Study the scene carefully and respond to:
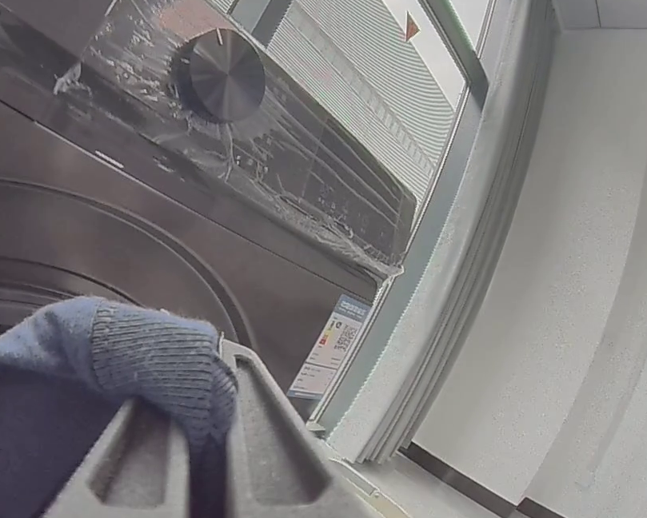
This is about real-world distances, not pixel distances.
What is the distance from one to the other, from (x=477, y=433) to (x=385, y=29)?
204.2 centimetres

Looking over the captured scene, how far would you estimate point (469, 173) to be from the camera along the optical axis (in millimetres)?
2043

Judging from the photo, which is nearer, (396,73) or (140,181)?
(140,181)

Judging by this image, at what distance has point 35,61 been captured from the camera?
0.150 meters

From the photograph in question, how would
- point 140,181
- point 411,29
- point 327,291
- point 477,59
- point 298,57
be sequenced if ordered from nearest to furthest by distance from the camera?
point 140,181
point 327,291
point 298,57
point 411,29
point 477,59

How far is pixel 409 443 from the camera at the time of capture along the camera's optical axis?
239.1 cm

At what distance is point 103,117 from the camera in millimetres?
188

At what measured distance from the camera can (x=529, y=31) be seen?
2098 millimetres

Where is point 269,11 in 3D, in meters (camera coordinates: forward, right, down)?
(0.946, -0.116, -0.634)

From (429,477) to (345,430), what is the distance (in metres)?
0.669

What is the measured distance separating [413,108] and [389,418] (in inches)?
56.23

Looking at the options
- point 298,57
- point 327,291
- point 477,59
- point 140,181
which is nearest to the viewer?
point 140,181

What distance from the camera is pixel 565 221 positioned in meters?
2.316

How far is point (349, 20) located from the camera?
135.5cm

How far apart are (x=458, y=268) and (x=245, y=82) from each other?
189.7 cm

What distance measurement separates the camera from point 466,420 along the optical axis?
90.76 inches

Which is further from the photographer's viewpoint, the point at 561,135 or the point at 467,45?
the point at 561,135

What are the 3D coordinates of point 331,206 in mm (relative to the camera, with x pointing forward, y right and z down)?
(343, 7, -42)

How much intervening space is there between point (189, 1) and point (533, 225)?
2.530 metres

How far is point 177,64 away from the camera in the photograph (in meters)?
0.208

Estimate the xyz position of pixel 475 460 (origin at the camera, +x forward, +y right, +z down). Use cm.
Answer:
(222.9, 82.1, 107.2)

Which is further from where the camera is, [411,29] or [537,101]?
[537,101]

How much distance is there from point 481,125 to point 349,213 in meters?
1.974
